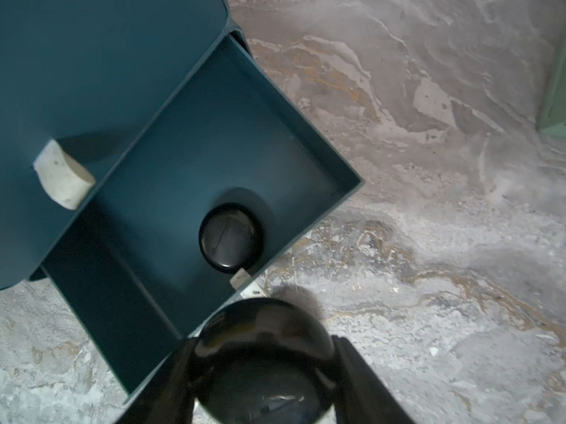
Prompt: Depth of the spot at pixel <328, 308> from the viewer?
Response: 195 millimeters.

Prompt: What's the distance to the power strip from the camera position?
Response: Not found.

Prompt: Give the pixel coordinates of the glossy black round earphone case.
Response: <262, 374>

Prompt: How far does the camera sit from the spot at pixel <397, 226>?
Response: 187 millimeters.

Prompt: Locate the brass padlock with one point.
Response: No brass padlock visible.

